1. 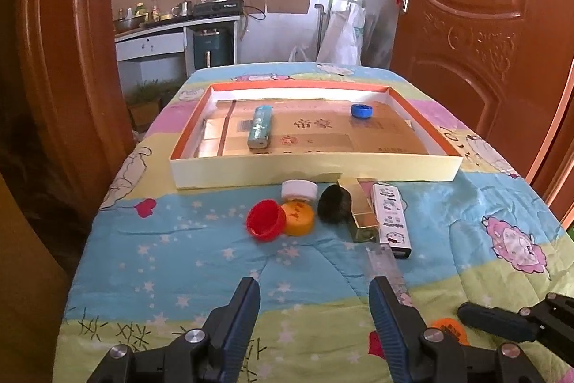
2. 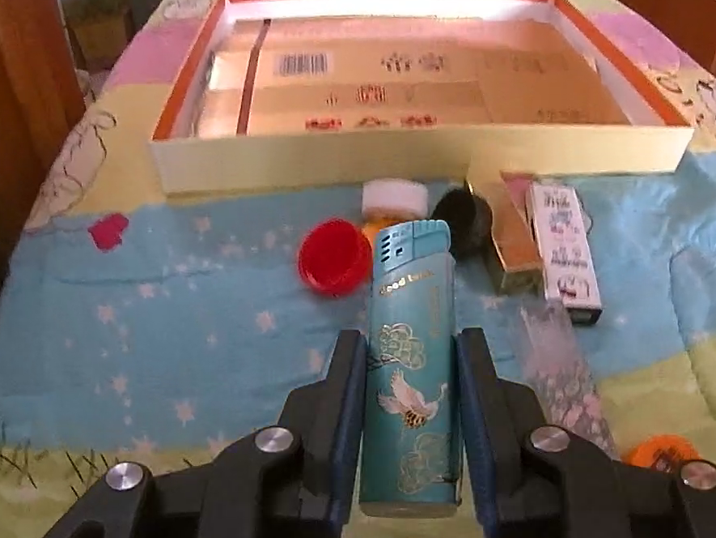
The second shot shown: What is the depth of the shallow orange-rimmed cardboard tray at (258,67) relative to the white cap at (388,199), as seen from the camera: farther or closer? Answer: farther
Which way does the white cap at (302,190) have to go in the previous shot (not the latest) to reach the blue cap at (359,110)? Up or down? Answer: up
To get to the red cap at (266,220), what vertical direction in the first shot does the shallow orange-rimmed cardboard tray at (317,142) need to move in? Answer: down
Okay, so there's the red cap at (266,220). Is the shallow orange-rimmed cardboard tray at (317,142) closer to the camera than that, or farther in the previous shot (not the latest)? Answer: farther
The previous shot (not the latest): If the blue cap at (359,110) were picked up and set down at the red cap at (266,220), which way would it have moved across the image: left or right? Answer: left
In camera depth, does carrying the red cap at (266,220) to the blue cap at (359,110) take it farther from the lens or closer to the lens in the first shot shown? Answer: farther
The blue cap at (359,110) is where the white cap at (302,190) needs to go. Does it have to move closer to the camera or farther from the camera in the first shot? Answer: farther
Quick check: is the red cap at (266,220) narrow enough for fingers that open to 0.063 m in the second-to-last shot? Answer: yes
